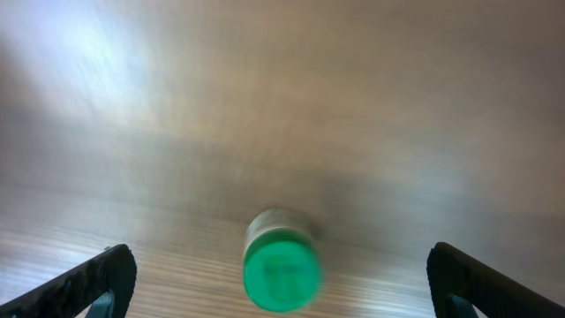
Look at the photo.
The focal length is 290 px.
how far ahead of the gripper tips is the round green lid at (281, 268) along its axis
9.3 centimeters.
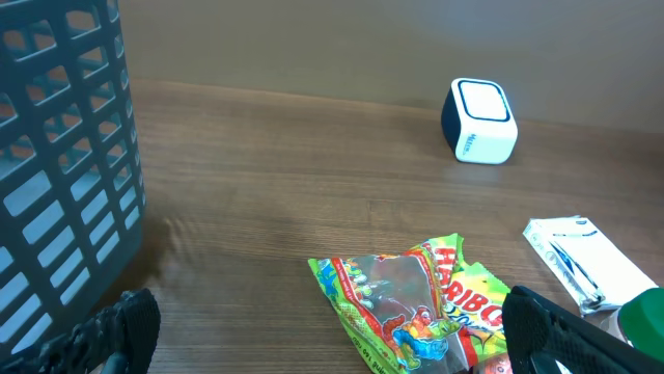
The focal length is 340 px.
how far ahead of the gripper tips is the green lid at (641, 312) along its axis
11.2 centimeters.
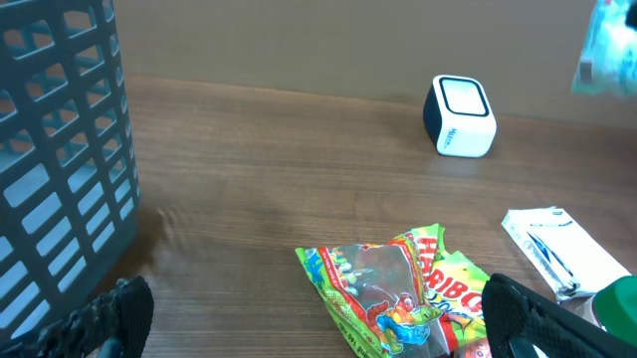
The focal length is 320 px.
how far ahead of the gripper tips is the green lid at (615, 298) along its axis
11.2 centimeters.
